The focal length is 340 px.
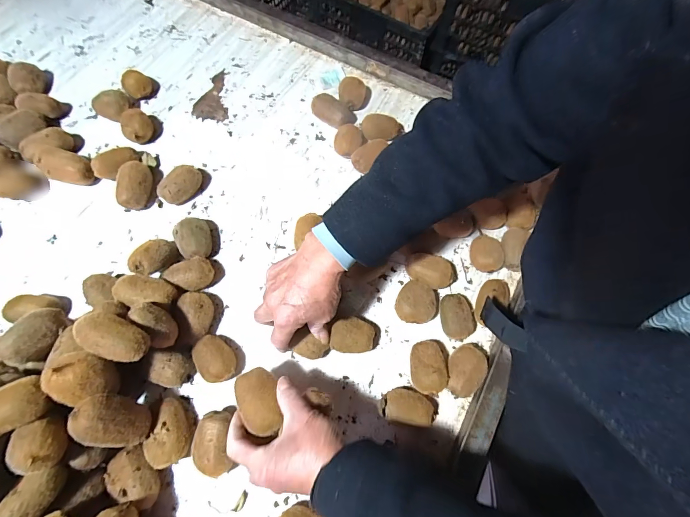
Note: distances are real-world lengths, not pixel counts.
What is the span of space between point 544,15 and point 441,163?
138mm

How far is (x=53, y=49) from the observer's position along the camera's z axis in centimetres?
71.6

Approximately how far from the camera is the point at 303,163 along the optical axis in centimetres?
59.4

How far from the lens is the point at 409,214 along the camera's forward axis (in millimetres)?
351

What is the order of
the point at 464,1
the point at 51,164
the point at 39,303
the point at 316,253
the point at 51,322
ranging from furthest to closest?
the point at 464,1, the point at 51,164, the point at 39,303, the point at 51,322, the point at 316,253

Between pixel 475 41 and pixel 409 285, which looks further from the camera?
pixel 475 41

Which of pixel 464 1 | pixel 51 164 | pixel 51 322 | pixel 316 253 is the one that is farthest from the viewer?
pixel 464 1

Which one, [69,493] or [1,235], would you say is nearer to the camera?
[69,493]

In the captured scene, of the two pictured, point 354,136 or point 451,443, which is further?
point 354,136

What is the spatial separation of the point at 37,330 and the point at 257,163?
0.38 metres

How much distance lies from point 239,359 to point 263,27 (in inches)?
26.22

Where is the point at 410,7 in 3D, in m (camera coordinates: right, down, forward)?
(0.243, -0.934, 1.270)

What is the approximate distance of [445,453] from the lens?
41.6 cm

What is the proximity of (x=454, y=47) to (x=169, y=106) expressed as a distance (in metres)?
0.97

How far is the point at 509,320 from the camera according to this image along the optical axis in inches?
15.30

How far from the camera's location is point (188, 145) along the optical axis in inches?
23.93

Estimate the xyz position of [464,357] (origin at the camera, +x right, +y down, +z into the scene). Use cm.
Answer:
(15.5, 12.9, 44.2)

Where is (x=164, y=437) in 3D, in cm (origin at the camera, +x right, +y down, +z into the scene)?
(-21.5, 21.3, 40.6)

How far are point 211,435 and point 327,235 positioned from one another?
0.27 metres

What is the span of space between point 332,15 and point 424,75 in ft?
3.08

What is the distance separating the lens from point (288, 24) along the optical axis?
67.6 cm

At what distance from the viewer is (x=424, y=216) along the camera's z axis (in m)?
0.36

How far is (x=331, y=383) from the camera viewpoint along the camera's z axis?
45.8 cm
